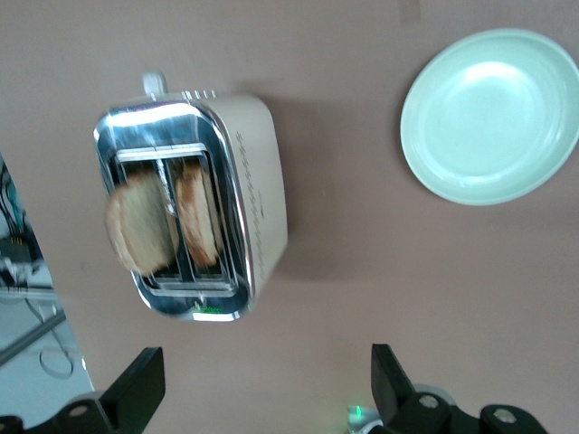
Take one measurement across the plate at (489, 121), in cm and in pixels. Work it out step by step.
True size ≈ 20.3 cm
Edge pixels: (489, 31), (489, 203)
Size in the image = 203 − 31 = 172 px
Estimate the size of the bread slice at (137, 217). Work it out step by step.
True size ≈ 9.8 cm
Edge pixels: (125, 185), (157, 270)
Size in the image = √((157 − 125)² + (270 − 185)²) = 91 px
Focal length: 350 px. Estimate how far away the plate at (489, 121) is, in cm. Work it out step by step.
Distance = focal length × true size ÷ size in the image = 350 × 20.3 ÷ 172 = 41.3 cm
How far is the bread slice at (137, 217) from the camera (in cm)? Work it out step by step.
Distance = focal length × true size ÷ size in the image = 350 × 9.8 ÷ 91 = 37.7 cm
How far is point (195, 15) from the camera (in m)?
0.46
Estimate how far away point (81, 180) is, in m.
0.60
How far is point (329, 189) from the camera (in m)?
0.51
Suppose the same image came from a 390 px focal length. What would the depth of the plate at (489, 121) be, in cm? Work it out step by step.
Distance = focal length × true size ÷ size in the image = 390 × 20.3 ÷ 172 = 46.0 cm
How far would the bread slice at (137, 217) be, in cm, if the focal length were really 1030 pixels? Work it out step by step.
Distance = focal length × true size ÷ size in the image = 1030 × 9.8 ÷ 91 = 110.9 cm
